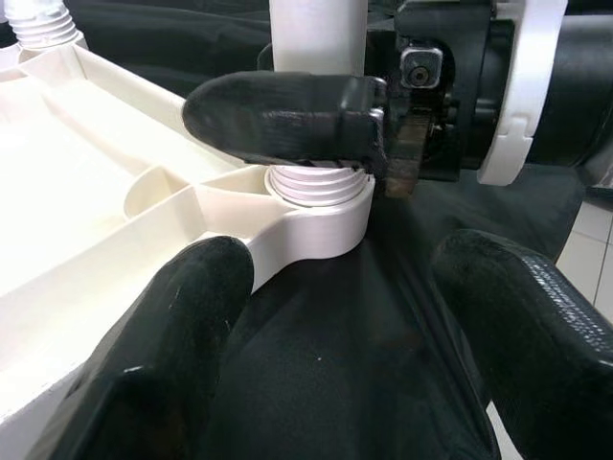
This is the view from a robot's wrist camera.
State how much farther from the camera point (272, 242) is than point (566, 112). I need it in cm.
approx. 7.4cm

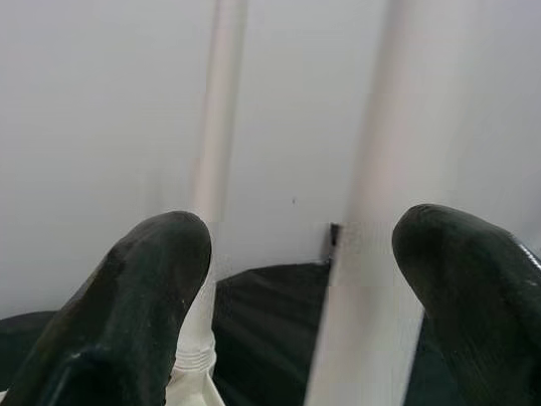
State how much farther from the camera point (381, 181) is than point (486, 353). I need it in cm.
approx. 5.3cm

